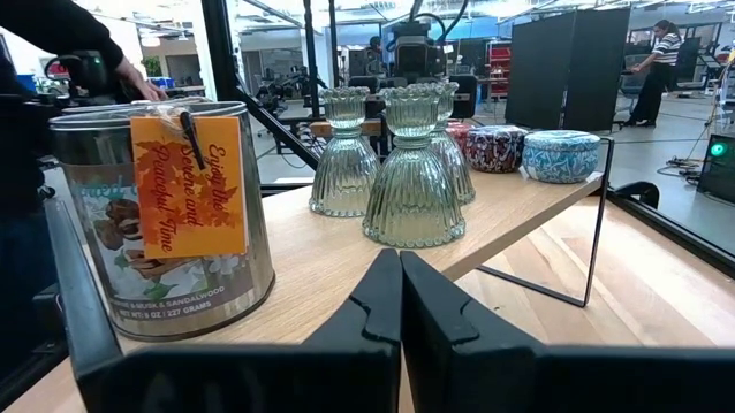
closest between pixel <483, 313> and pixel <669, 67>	pixel <483, 313>
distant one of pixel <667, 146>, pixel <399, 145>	pixel <667, 146>
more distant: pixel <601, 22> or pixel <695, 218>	pixel <601, 22>
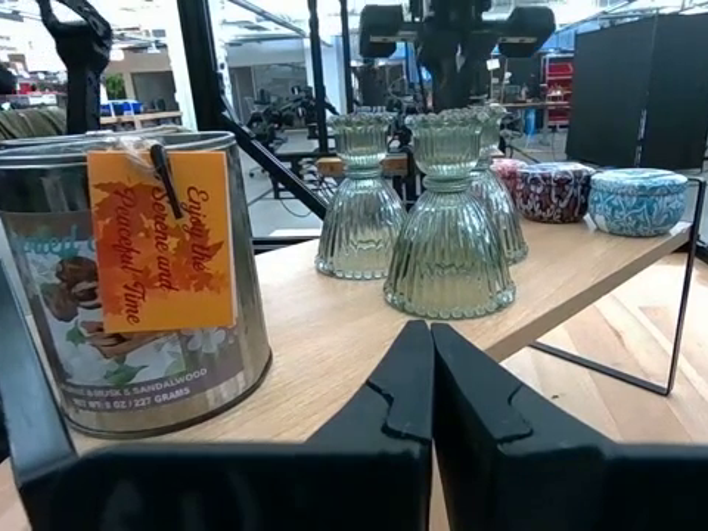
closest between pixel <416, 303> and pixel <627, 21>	pixel <416, 303>
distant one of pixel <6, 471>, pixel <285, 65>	pixel <285, 65>
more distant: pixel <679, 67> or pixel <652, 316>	pixel <679, 67>
